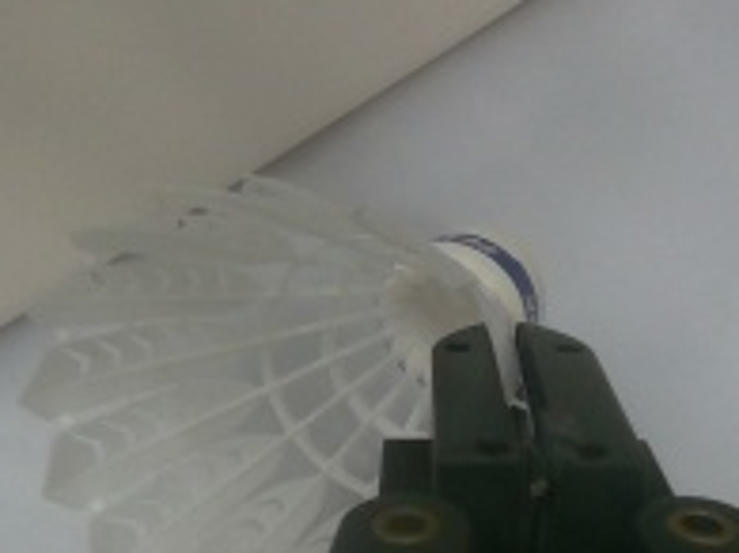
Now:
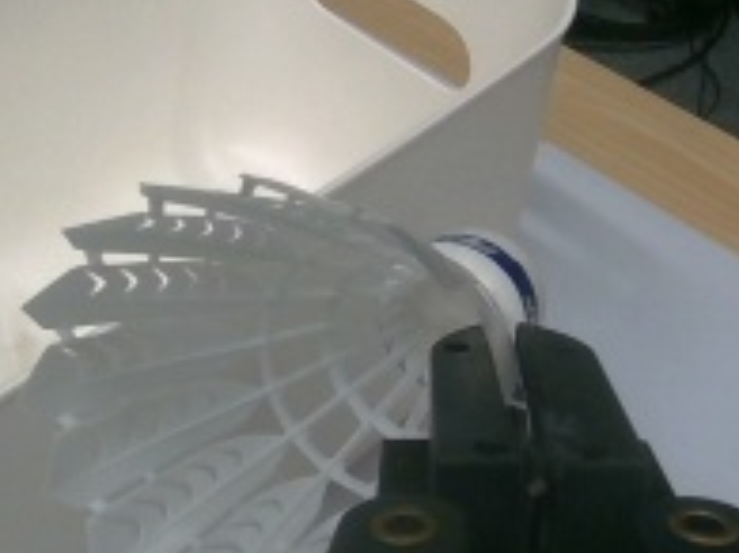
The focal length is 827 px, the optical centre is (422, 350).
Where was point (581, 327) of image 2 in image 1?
out of view
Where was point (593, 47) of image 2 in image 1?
out of view
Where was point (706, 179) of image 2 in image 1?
out of view
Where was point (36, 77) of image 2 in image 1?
out of view
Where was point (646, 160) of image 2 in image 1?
out of view
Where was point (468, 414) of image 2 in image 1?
on the gripper
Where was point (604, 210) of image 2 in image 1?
out of view
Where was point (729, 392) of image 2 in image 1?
out of view
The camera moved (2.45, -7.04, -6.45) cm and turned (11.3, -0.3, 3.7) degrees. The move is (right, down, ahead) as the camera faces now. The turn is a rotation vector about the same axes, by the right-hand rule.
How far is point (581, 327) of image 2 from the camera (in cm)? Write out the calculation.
Match in image 1: out of view, so can't triangulate
Depth by eye: about 33.4 cm
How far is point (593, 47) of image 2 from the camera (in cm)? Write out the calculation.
Match in image 1: out of view, so can't triangulate
Depth by eye: about 153.9 cm
